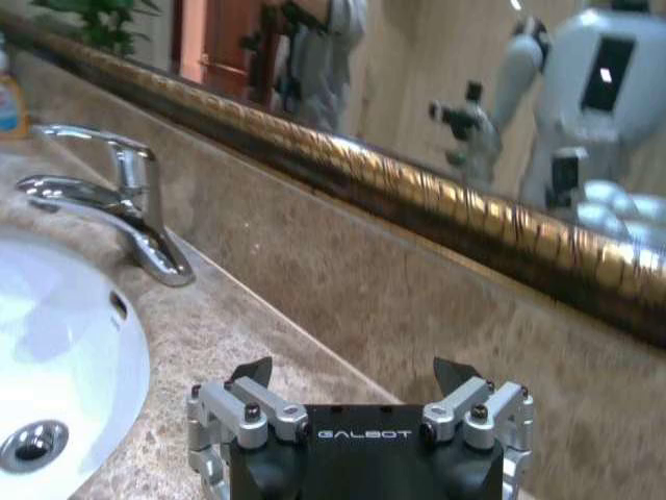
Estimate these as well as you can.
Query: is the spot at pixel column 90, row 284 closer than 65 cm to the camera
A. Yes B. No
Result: A.
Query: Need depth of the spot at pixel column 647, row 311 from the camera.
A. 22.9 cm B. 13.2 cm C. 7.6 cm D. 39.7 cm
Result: A.
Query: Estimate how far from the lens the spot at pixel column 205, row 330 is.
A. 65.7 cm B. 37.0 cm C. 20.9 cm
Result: B.
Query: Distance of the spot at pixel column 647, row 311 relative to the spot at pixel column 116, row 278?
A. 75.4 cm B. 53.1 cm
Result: B.
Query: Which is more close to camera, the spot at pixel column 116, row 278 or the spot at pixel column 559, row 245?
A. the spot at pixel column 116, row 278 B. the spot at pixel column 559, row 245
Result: B.
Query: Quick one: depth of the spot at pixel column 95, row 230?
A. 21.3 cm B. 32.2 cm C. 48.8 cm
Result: C.
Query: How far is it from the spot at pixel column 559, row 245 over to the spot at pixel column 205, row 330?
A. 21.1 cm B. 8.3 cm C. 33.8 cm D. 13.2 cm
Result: C.
